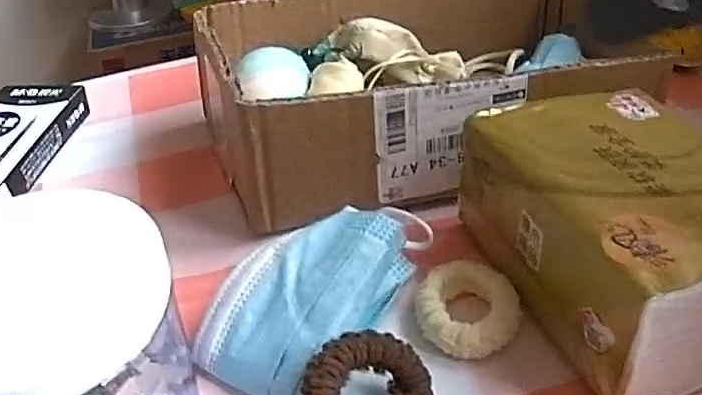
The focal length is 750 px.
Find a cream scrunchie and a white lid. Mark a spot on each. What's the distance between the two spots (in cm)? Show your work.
Cream scrunchie: at (468, 309), depth ≈ 30.3 cm
White lid: at (44, 293), depth ≈ 20.8 cm
Gap across the image ≈ 13.7 cm
Depth gap = 30.3 - 20.8 = 9.5 cm
Distance = √(gap across the image² + depth gap²) = √(13.7² + 9.5²) = 16.7 cm
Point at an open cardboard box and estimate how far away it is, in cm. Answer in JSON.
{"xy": [316, 139], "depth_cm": 31.5}
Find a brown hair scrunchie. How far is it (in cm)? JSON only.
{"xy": [368, 390], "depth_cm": 26.4}
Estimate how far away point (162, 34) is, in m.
1.052
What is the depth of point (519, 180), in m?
0.282
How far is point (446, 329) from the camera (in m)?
0.278
